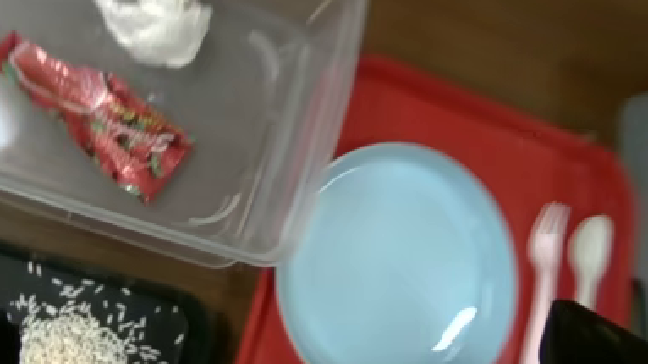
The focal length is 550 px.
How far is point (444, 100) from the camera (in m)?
0.438
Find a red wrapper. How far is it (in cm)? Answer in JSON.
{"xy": [122, 132], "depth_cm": 35.5}
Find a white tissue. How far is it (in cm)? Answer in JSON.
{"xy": [156, 24], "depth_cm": 34.5}
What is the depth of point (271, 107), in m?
0.398
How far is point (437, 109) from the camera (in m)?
0.439
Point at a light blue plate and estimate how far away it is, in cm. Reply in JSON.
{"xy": [398, 276], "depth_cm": 39.7}
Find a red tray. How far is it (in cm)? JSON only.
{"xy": [537, 166], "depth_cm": 45.4}
